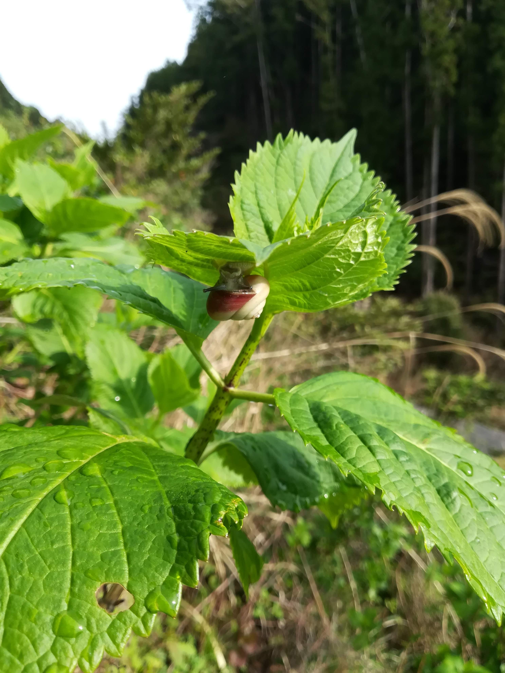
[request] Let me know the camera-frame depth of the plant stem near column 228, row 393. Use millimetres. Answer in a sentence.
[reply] The depth is 160 mm.
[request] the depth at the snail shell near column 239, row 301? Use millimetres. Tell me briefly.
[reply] About 132 mm from the camera.
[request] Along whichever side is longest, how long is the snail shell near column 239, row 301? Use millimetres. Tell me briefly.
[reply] Estimated 18 mm.
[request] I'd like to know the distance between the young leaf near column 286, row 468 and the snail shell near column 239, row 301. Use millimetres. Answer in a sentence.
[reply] It comes to 73 mm.
